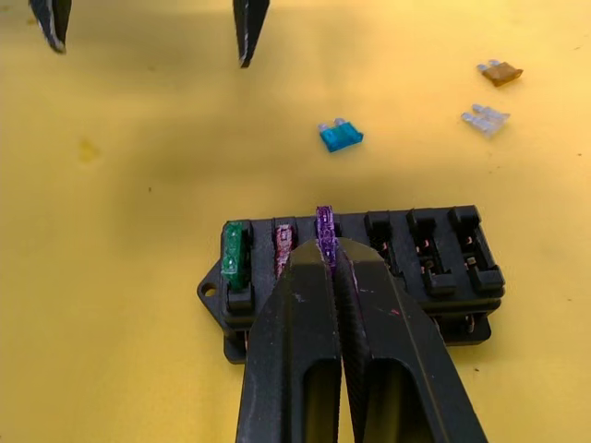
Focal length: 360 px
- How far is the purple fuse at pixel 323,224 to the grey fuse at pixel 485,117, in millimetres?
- Roughly 132 millimeters.
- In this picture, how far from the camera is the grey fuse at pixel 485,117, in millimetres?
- Roughly 189 millimeters.
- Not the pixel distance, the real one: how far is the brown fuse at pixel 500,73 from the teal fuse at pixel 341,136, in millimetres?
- Roughly 110 millimeters.
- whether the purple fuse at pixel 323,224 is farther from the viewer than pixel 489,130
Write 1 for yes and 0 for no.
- 0
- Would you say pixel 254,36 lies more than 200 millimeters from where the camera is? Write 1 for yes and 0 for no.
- 0
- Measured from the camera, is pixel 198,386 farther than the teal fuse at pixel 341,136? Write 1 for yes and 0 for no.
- 0
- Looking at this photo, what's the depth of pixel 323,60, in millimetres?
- Roughly 207 millimeters.
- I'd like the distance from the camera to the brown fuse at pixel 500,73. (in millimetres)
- Roughly 205 millimeters.
